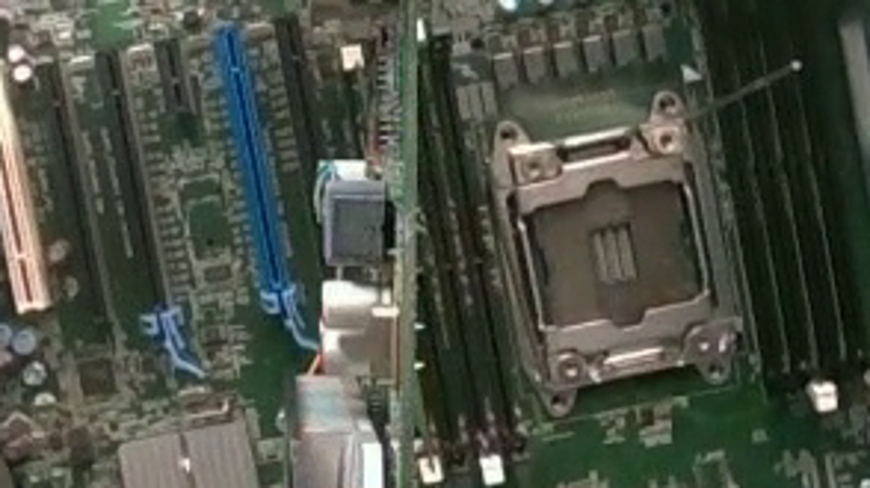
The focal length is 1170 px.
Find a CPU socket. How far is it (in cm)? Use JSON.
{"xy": [619, 273], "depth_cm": 39.9}
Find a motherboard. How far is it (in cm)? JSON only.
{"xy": [637, 385], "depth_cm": 40.3}
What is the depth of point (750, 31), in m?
0.399
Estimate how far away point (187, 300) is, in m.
0.400
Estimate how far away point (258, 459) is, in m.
0.401
